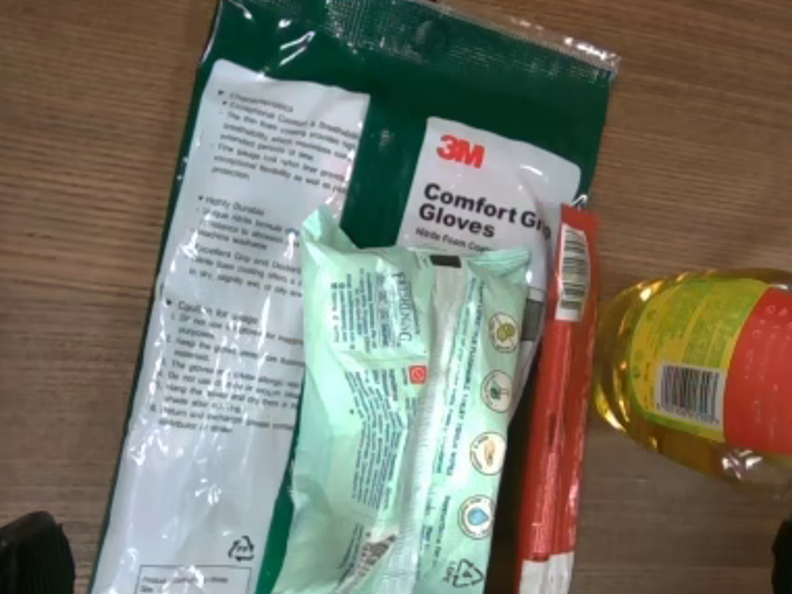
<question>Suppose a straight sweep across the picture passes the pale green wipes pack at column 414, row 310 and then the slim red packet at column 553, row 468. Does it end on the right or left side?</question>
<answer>right</answer>
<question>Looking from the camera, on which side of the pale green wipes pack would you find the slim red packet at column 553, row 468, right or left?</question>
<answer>right</answer>
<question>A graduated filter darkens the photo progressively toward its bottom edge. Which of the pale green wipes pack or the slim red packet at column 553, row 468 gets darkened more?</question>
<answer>the slim red packet</answer>
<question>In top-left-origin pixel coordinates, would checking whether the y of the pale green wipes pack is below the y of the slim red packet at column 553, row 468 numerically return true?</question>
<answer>yes</answer>
